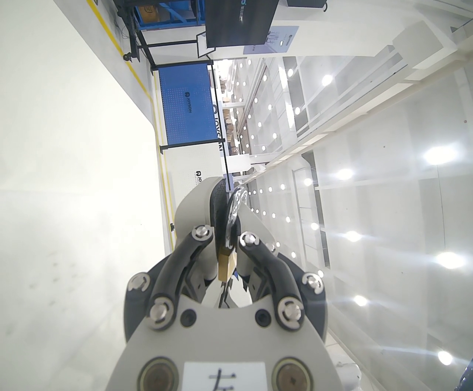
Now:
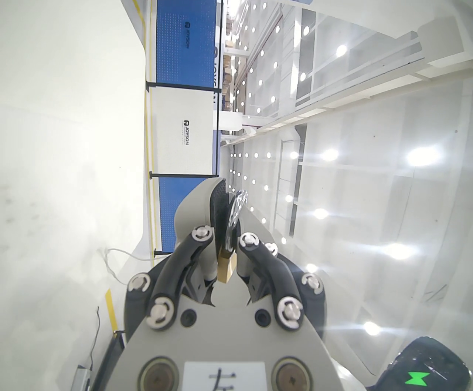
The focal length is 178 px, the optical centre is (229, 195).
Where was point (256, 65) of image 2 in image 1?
[253, 111]
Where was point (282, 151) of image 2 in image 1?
[295, 180]
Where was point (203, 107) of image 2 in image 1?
[211, 157]
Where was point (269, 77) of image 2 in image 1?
[267, 118]
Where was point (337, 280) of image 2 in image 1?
[394, 309]
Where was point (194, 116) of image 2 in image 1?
[204, 165]
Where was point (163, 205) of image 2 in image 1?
hidden
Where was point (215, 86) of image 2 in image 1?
[219, 137]
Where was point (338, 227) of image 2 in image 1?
[376, 247]
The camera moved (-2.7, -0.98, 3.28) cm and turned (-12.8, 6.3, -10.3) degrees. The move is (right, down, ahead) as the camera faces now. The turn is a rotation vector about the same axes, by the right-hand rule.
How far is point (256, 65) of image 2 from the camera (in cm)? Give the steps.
In image 1: (253, 111)
Lens distortion: small
Without the rotation = (253, 111) rotated by (12.8, -6.3, 10.3) degrees = (256, 63)
Disparity in y = 63 - 65 = -2 px, too small to triangulate
Depth by eye ~ 637.8 cm
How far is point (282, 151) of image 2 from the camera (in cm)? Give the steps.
In image 1: (295, 180)
Lens distortion: small
Without the rotation = (295, 180) rotated by (12.8, -6.3, 10.3) degrees = (281, 151)
Disparity in x = 281 - 282 = -1 px, too small to triangulate
Depth by eye ~ 586.4 cm
